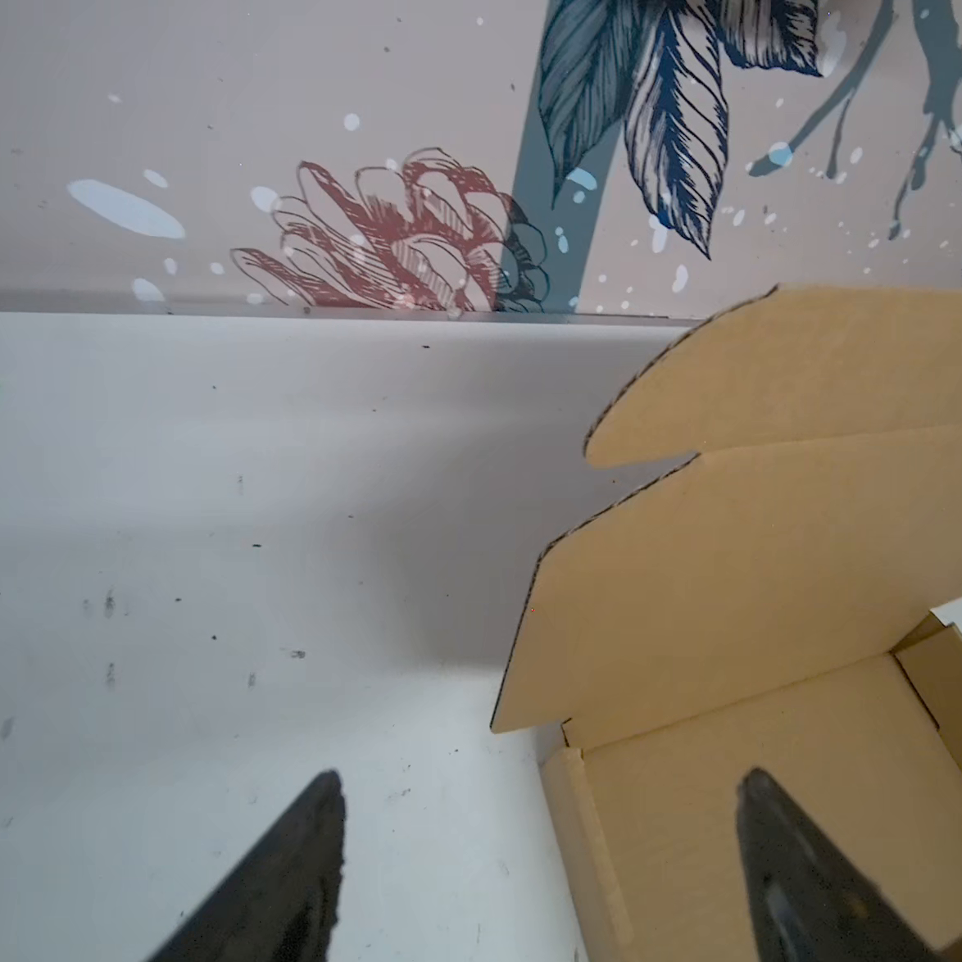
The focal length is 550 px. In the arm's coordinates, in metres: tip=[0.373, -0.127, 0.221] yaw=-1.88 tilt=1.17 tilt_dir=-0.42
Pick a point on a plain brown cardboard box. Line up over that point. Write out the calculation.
Plain brown cardboard box: pixel (905, 428)
Spot straight below the gripper: (417, 909)
Error right in the picture ~ 0.129 m
Error up in the picture ~ 0.109 m
Picture right, in the arm's axes = (cos(yaw), sin(yaw)) = (cos(-1.88), sin(-1.88)) = (-0.304, -0.953)
Picture up, in the arm's axes = (-sin(yaw), cos(yaw)) = (0.953, -0.304)
Move = error right * picture right + error up * picture up = 0.129 * (-0.304, -0.953) + 0.109 * (0.953, -0.304) = (0.065, -0.156) m
Goal = tip + move = (0.373, -0.127) + (0.065, -0.156) = (0.438, -0.283) m
Length of the move = sqrt(0.065**2 + (-0.156)**2) = 0.169 m
Lined up before the move (within 0.02 m)? 0.169 >= 0.02, so no
